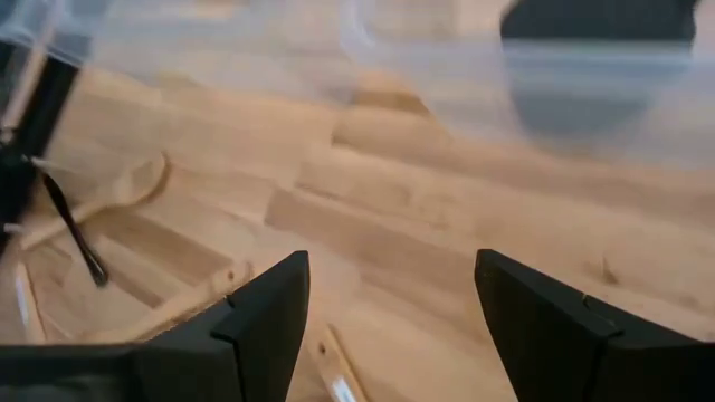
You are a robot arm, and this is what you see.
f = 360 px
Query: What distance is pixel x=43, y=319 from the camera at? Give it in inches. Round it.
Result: 19 inches.
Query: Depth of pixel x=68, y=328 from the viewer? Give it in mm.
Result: 455 millimeters.
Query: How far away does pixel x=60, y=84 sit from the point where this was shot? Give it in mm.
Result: 581 millimeters.
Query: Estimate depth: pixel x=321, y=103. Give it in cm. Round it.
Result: 36 centimeters.
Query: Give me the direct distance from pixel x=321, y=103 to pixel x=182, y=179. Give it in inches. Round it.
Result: 8 inches.
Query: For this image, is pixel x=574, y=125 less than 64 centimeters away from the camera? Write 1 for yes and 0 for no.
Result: 1
